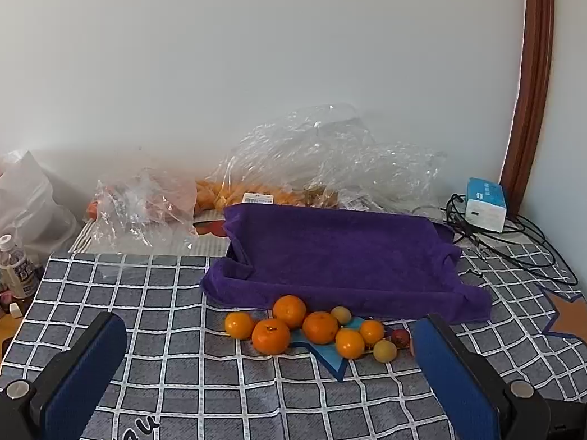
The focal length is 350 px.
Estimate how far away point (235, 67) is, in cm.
60.4
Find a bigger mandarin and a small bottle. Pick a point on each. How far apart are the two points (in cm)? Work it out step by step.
Bigger mandarin: at (270, 337), depth ≈ 35.1 cm
Small bottle: at (18, 271), depth ≈ 47.4 cm
Difference across the image ≈ 43.5 cm
Depth difference = 47.4 - 35.1 = 12.3 cm
Straight-line distance = sqrt(difference across the image^2 + depth difference^2) = sqrt(43.5^2 + 12.3^2) = 45.2 cm
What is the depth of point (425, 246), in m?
0.535
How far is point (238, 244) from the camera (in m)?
0.490
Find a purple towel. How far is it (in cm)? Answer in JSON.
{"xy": [386, 266], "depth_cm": 49.6}
